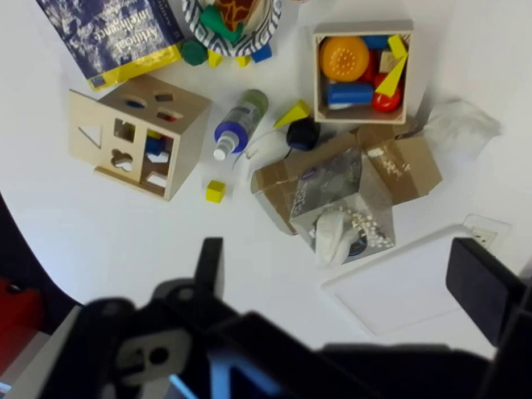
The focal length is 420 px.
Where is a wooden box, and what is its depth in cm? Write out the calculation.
Position in the image: (187, 150)
Edge pixels: (66, 100), (200, 155)
Apparent size = √((200 - 66)² + (155 - 100)²) = 145 px
True size ≈ 23.6 cm
Depth = focal length · true size / apparent size = 420 · 23.6 / 145 = 68.4 cm
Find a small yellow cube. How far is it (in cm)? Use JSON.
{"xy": [215, 192], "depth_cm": 83.6}
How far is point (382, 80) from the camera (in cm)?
58.5
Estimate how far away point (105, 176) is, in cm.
72.4
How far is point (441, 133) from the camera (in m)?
0.651
